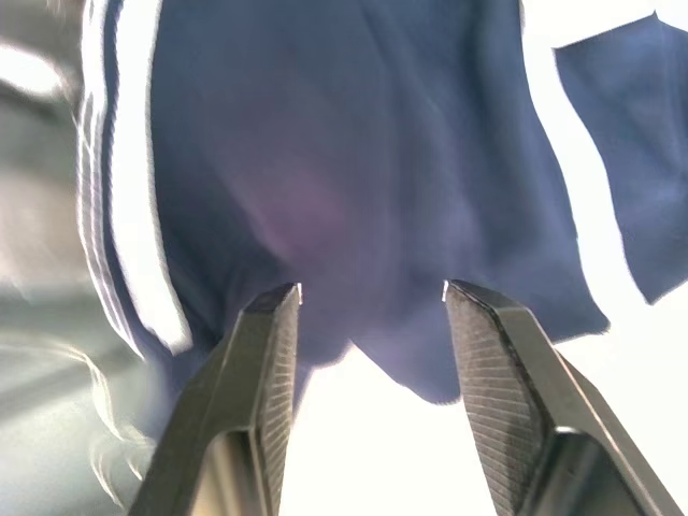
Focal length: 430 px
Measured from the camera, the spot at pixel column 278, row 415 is 0.071 m away.
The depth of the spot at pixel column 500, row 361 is 0.072 m.
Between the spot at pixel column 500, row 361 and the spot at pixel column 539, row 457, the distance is 0.016 m.
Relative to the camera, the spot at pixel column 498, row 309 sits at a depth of 0.078 m.
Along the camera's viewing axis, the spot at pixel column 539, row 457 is 0.061 m out.
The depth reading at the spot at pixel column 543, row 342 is 0.069 m.
